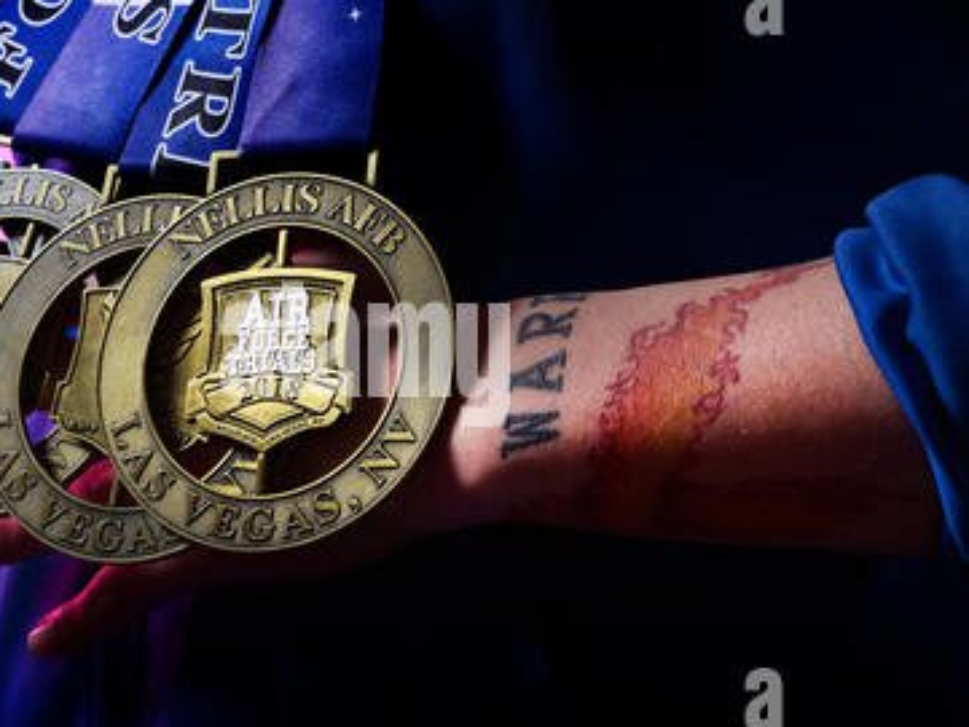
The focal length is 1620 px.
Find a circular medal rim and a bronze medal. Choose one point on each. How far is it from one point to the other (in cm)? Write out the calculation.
Circular medal rim: pixel (173, 288), depth ≈ 34.0 cm
Bronze medal: pixel (68, 390), depth ≈ 35.0 cm
Gap in the image plane ≈ 3.2 cm
Depth gap = 35.0 − 34.0 = 1.0 cm
Straight-line distance = √(gap in the image plane² + depth gap²) = √(3.2² + 1.0²) = 3.4 cm
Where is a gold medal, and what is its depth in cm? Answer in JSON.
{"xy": [275, 363], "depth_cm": 32.9}
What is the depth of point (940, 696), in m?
0.341
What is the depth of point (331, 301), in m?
0.331
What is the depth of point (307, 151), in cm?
34.1
